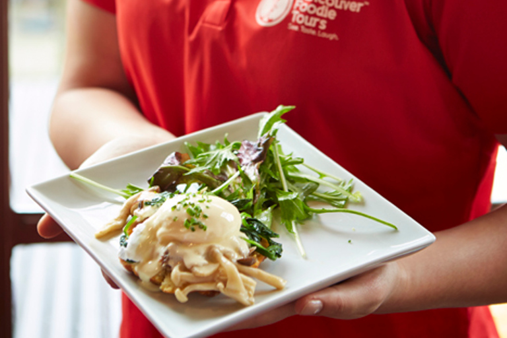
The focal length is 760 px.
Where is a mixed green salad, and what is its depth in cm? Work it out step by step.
Pixel: (253, 185)
Endpoints: (70, 174), (395, 227)
Span in the image = √((395 − 70)² + (227 − 174)²) = 329 px
Real span ≈ 26.0 cm
Distance = focal length × real span / span in the image = 760 × 26.0 / 329 = 60.1 cm
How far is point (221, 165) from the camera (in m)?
0.615
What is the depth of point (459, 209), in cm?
65.5
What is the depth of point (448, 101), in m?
0.600
